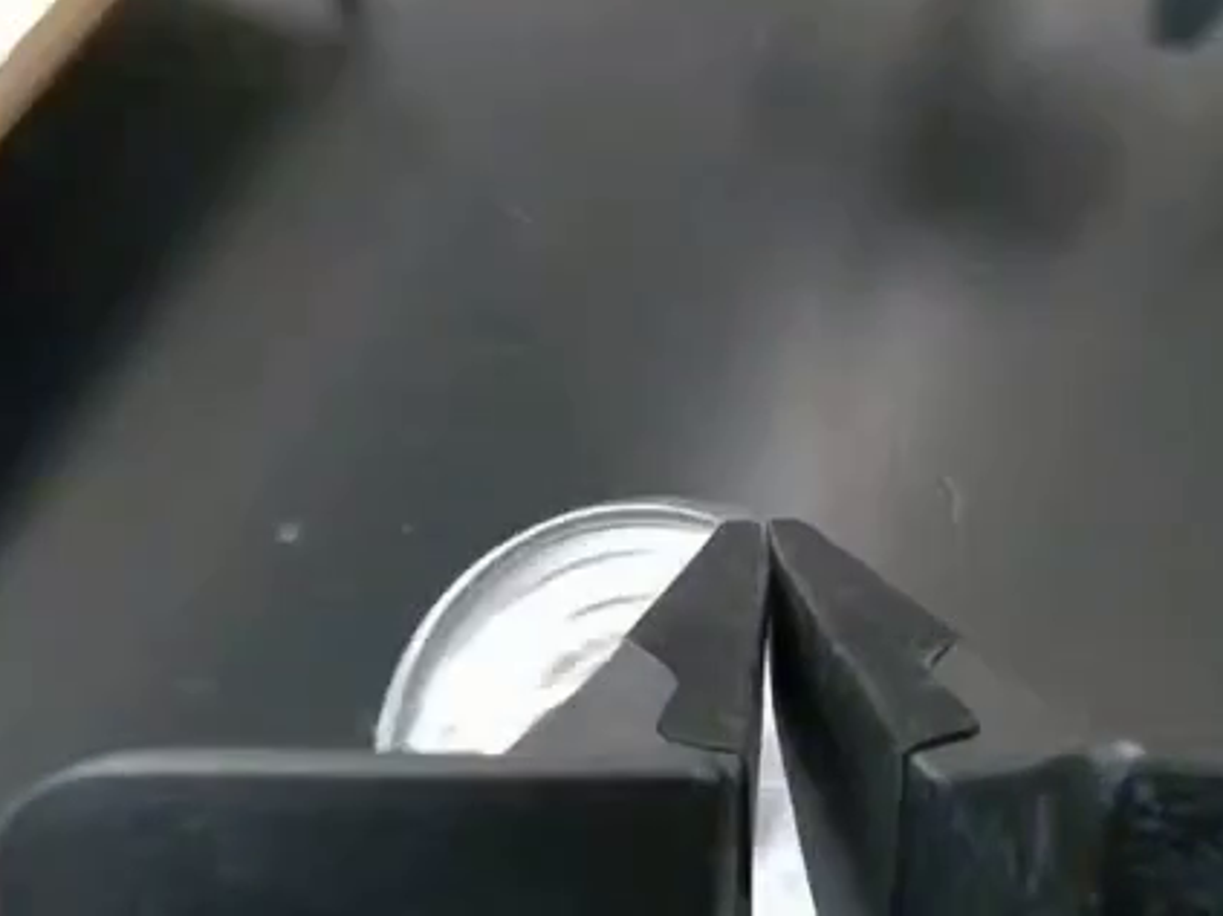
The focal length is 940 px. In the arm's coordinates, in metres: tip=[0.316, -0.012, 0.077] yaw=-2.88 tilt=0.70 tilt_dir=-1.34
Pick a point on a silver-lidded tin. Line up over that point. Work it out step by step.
Silver-lidded tin: pixel (524, 642)
Spot straight below the gripper: (727, 645)
Error right in the picture ≈ -0.041 m
Error up in the picture ≈ -0.001 m
Picture right, in the arm's axes = (cos(yaw), sin(yaw)) = (cos(-2.88), sin(-2.88)) = (-0.966, -0.259)
Picture up, in the arm's axes = (-sin(yaw), cos(yaw)) = (0.259, -0.966)
Move = error right × picture right + error up × picture up = -0.041 × (-0.966, -0.259) + (-0.001) × (0.259, -0.966) = (0.039, 0.012) m
Target = tip + move = (0.316, -0.012) + (0.039, 0.012) = (0.355, 0.000) m
Distance to move = √(0.039² + 0.012²) = 0.041 m
Already lined up (within 0.02 m)? 0.041 ≥ 0.02, so no
